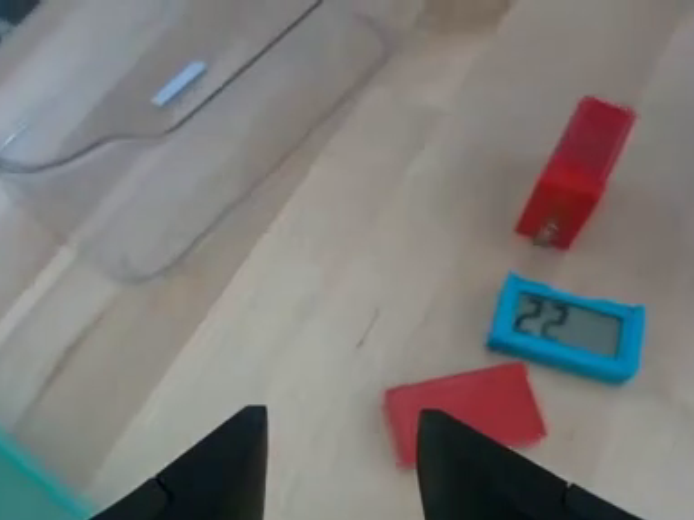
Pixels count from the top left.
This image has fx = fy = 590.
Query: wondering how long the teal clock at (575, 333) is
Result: Approximately 6.2 centimetres.
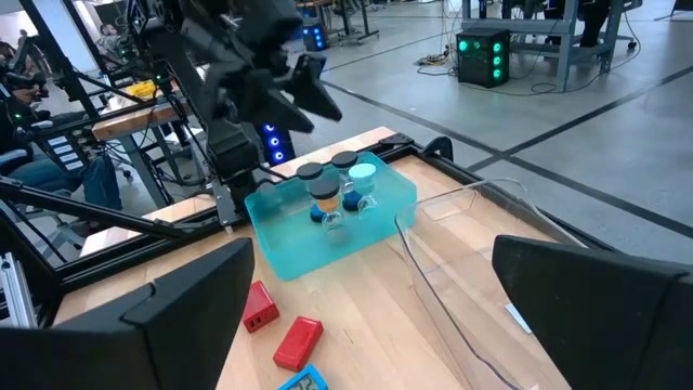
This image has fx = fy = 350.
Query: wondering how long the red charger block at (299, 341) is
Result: Approximately 6.1 centimetres.
